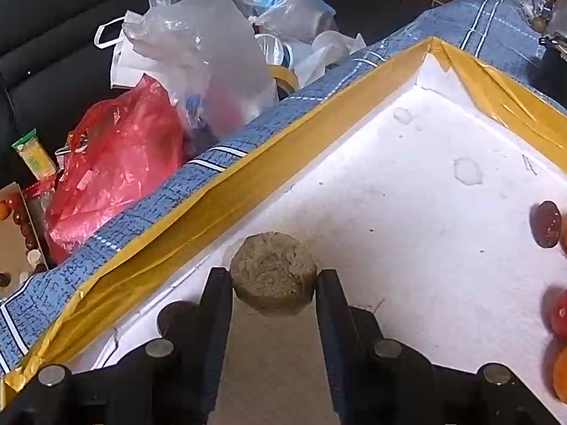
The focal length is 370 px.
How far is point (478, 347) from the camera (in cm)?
14.0
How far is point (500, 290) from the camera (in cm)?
15.7
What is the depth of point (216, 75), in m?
0.491
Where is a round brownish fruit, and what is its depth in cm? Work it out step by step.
Pixel: (273, 272)
Edges: (230, 273), (316, 273)
Size in the image = 316 − 230 = 86 px
Real size ≈ 2.8 cm
Distance = focal length × real size ÷ size in the image = 370 × 2.8 ÷ 86 = 12.0 cm
